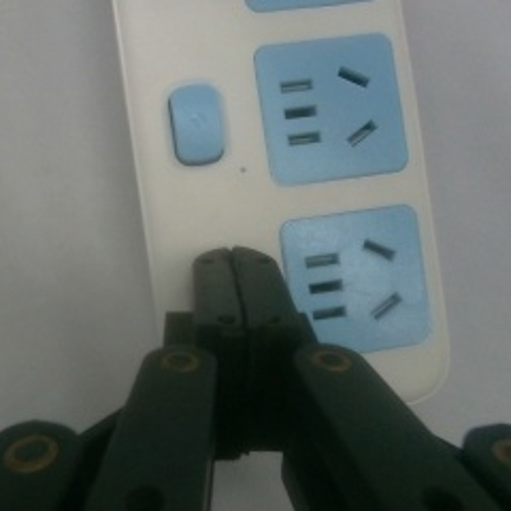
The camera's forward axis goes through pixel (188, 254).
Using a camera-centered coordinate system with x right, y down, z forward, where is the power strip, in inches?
(0.8, -0.9, 4.3)
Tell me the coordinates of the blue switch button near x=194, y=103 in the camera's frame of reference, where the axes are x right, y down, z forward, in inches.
(0.1, -1.4, 4.2)
